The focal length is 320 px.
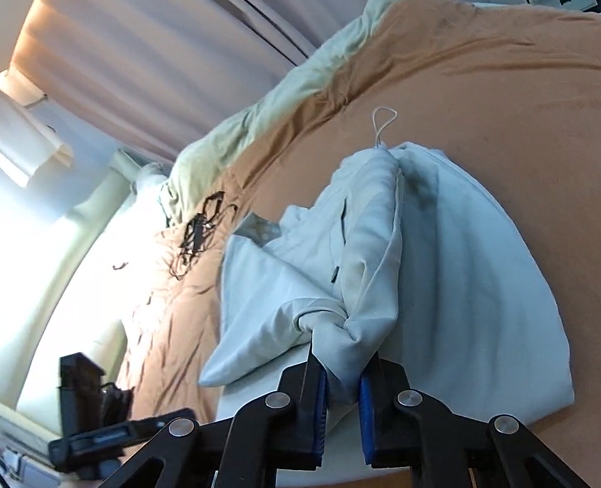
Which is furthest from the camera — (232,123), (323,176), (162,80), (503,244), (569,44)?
(162,80)

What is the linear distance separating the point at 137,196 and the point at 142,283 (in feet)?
2.600

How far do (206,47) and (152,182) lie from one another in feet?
2.630

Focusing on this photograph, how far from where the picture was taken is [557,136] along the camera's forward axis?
0.224 m

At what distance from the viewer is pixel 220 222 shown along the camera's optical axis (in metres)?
1.024

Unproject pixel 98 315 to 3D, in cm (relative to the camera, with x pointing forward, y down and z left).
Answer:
(121.8, 31.1, 93.7)

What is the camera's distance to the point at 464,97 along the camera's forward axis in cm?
38.6

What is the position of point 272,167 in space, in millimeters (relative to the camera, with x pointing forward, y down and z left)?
(912, -225, 84)

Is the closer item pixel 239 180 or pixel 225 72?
pixel 239 180

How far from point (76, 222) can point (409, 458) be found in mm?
1847

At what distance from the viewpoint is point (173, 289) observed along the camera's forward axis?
106.1cm

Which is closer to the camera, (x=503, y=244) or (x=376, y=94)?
(x=503, y=244)

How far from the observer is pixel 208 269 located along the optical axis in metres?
0.836

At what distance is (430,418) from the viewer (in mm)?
66

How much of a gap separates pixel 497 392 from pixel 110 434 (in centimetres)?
29.9

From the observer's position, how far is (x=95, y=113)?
1.631 metres

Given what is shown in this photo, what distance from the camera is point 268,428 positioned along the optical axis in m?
0.068

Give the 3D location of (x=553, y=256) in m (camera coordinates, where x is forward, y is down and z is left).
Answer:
(0.180, 0.008, -0.185)

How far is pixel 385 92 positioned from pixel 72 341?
145.6 cm

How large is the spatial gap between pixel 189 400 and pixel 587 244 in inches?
23.24

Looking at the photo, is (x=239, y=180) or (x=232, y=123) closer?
(x=239, y=180)

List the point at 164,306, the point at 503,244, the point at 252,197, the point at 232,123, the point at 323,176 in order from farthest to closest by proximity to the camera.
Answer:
the point at 232,123 → the point at 164,306 → the point at 252,197 → the point at 323,176 → the point at 503,244

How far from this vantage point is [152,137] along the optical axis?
178.7cm
